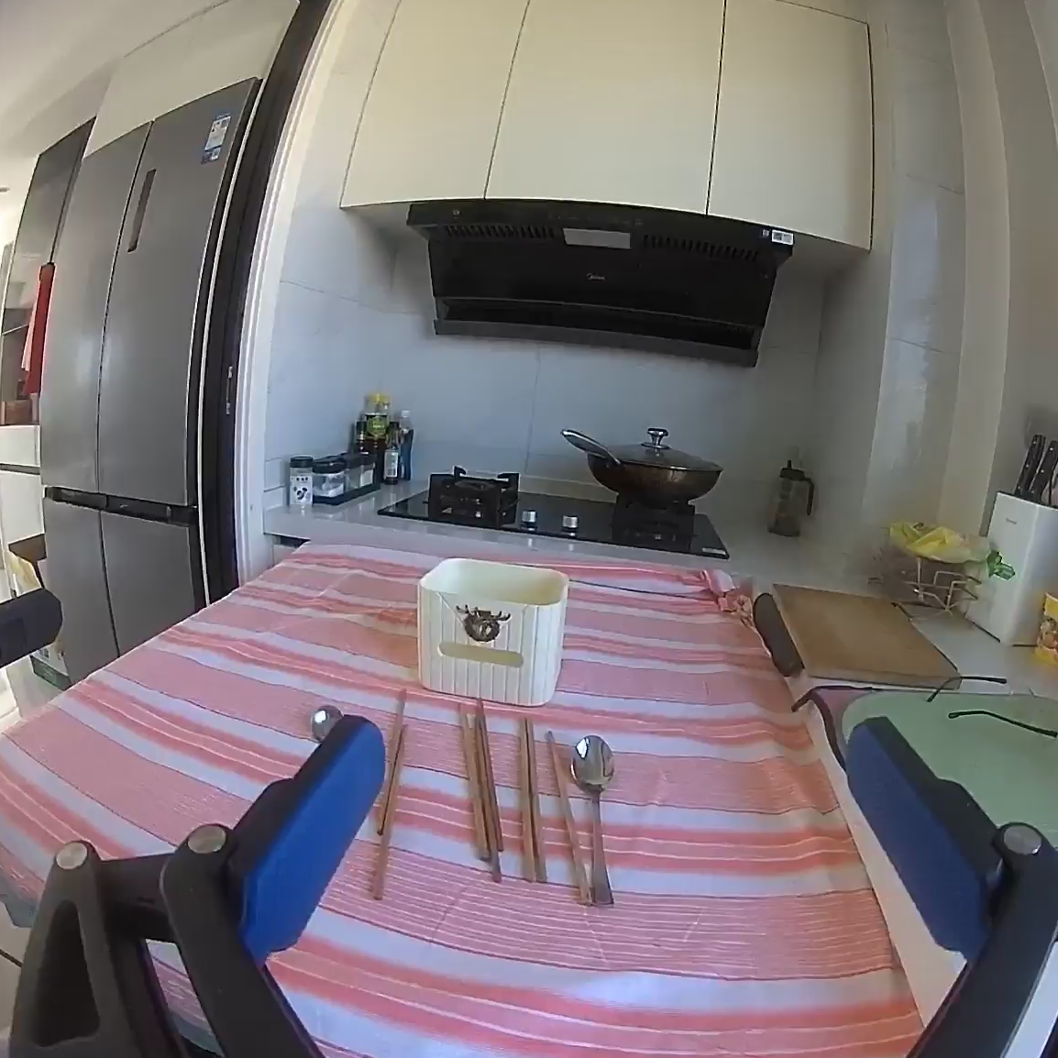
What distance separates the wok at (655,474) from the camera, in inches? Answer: I'd estimate 47.0 inches.
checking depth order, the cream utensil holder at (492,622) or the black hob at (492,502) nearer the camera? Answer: That's the cream utensil holder.
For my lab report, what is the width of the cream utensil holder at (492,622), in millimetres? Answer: Close to 162 millimetres.
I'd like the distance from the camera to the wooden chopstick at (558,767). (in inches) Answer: 20.3 inches or so.
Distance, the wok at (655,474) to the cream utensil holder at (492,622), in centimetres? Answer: Best guess: 68.1 centimetres.
